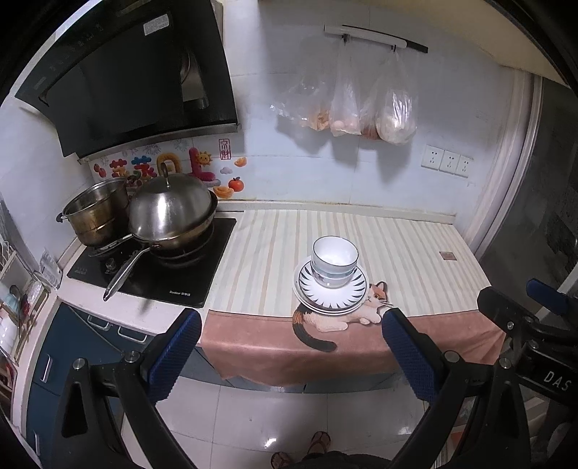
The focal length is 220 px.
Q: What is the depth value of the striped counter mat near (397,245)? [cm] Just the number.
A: 73.5
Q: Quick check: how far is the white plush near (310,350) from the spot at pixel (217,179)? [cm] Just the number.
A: not in this picture
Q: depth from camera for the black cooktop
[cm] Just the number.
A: 59.2
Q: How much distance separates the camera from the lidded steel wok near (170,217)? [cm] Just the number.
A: 53.0
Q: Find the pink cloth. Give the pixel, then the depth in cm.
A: (354,346), 46.9 centimeters
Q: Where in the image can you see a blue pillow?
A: not in this picture
